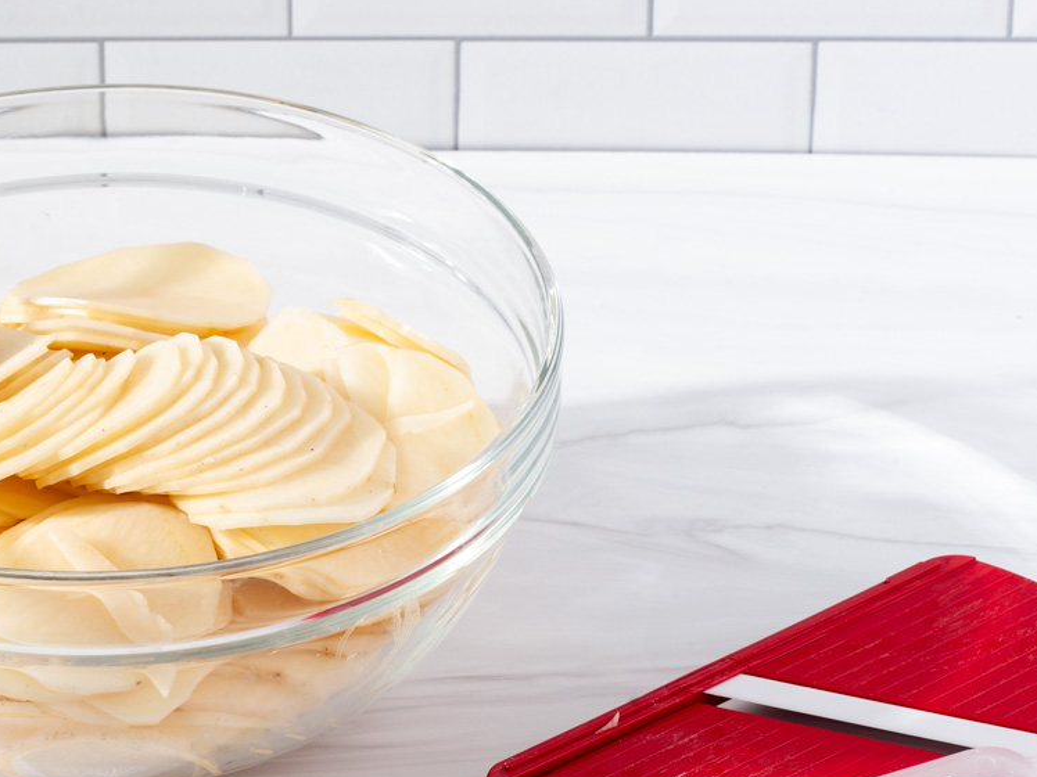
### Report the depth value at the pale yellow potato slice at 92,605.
21.6 inches

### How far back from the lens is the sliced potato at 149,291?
26.3 inches

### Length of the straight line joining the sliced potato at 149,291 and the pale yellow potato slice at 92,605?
5.7 inches

